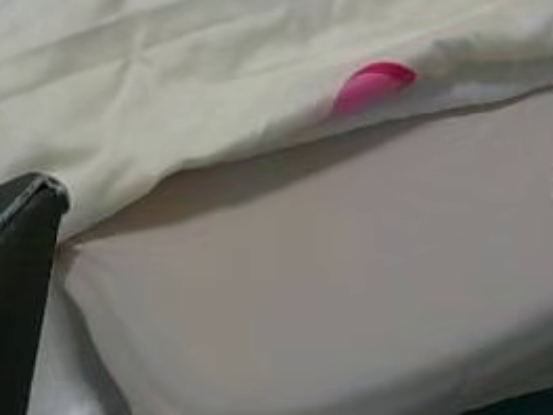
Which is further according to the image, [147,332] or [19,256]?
[147,332]

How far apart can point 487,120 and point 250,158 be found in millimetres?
122

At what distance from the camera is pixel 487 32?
1.348ft

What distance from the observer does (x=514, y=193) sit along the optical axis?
16.77 inches

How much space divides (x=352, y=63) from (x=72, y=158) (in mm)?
142

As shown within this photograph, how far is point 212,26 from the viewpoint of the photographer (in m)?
0.42

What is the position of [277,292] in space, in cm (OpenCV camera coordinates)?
(0.0, 4.0, 41.4)

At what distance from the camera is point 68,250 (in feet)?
1.42

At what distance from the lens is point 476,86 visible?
42.5 cm

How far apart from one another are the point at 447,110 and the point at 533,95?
0.05m

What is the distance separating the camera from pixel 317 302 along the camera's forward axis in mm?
413

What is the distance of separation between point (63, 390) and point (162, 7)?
0.47 metres

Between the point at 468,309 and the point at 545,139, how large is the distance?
9.5 cm

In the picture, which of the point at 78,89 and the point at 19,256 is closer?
the point at 19,256

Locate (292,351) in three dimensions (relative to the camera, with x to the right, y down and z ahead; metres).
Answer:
(0.007, 0.066, 0.409)

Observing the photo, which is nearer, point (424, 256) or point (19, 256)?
point (19, 256)

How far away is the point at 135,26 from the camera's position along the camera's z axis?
42.3 centimetres

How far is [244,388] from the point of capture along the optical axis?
0.41 metres

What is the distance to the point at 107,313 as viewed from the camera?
1.398ft

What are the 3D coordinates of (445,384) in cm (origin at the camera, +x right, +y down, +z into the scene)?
(8.0, 8.4, 42.2)

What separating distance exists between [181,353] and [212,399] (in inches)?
1.01
